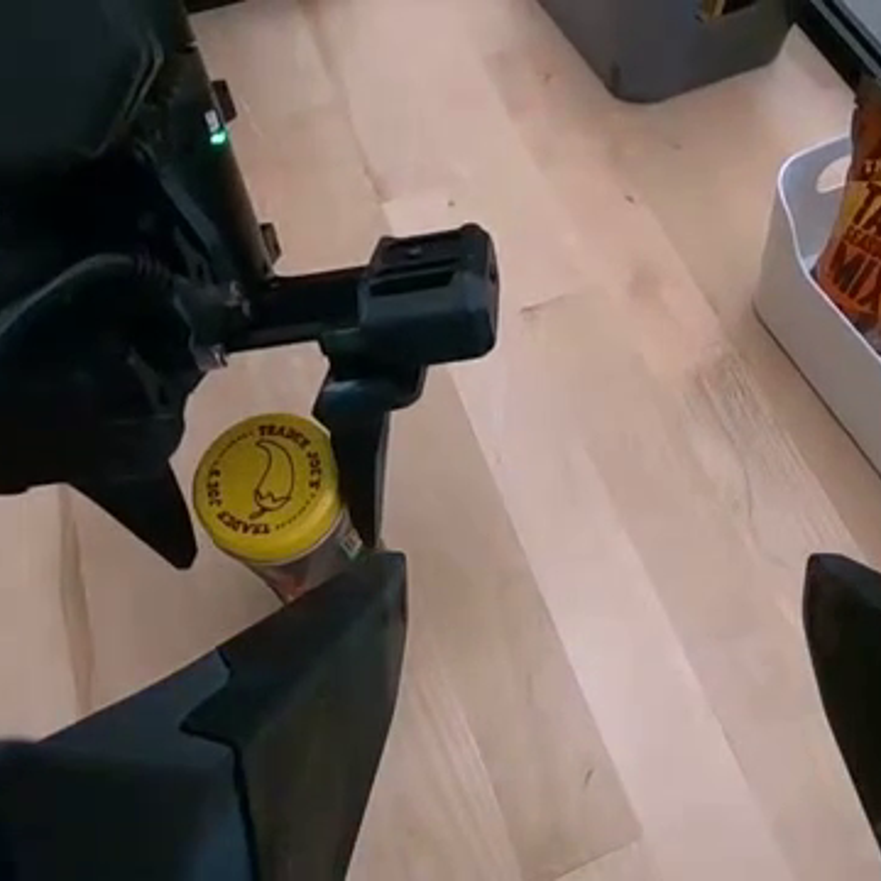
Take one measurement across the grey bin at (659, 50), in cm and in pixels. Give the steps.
Physical size ≈ 12.4 cm
Opposite edges: (578, 51), (779, 51)
Apparent size = 779 − 578 = 201 px
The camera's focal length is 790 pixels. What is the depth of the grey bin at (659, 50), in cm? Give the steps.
Depth = focal length × physical size ÷ apparent size = 790 × 12.4 ÷ 201 = 48.7 cm
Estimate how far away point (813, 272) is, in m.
0.395
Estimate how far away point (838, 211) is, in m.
0.354
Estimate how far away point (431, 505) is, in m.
0.363
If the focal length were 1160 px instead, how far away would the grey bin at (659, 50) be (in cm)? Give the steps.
Depth = focal length × physical size ÷ apparent size = 1160 × 12.4 ÷ 201 = 71.6 cm
